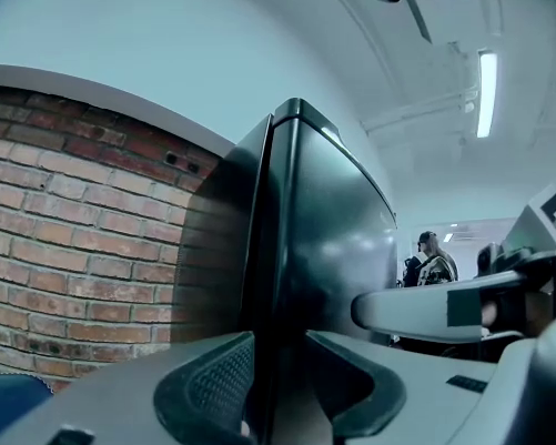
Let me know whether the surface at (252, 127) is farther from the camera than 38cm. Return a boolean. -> True
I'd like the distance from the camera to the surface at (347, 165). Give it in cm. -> 17.0cm.
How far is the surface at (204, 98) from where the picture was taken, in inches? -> 17.3in.
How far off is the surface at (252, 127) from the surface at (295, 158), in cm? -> 52.1cm.
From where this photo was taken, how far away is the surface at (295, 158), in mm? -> 135mm.
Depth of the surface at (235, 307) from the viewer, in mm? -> 123mm.
